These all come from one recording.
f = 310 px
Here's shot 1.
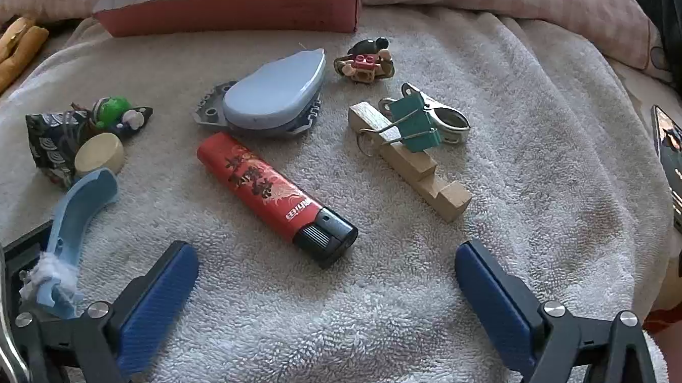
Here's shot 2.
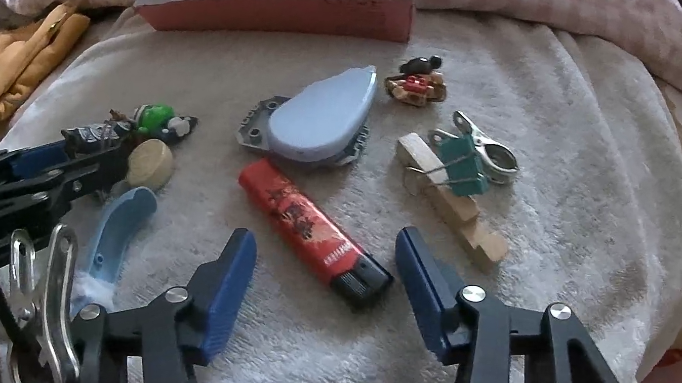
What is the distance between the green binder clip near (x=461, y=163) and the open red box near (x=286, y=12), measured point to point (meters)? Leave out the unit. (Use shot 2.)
0.182
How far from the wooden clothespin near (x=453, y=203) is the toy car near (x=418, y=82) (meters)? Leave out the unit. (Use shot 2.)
0.083
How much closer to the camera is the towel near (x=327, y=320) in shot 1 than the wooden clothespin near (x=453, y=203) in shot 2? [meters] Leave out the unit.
0.031
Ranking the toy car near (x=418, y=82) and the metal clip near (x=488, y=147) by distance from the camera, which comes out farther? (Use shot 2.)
toy car
